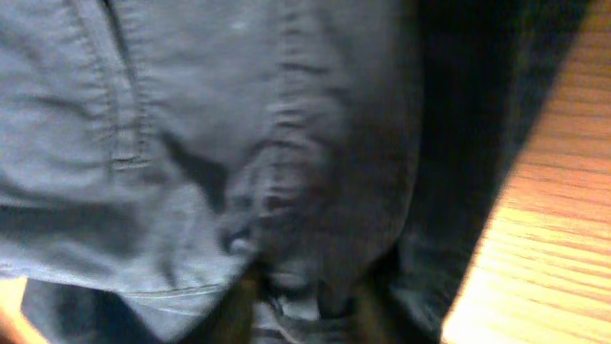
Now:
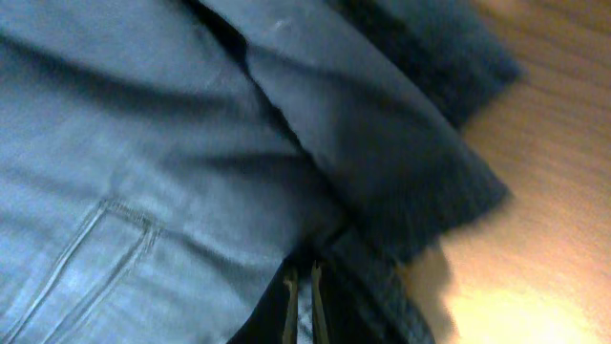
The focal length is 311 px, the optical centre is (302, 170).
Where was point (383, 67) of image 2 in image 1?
out of view
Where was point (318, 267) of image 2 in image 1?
on the gripper
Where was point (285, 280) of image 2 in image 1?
on the gripper
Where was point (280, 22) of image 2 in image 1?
out of view
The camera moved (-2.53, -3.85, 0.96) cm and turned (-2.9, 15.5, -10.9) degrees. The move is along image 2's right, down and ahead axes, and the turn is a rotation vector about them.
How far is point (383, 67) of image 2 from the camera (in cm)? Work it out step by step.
Match in image 1: out of view, so can't triangulate
Depth by eye: about 8.9 cm
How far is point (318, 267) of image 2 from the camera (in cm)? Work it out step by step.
Match in image 1: it moves with the camera, so can't triangulate
Depth by eye: about 8.5 cm
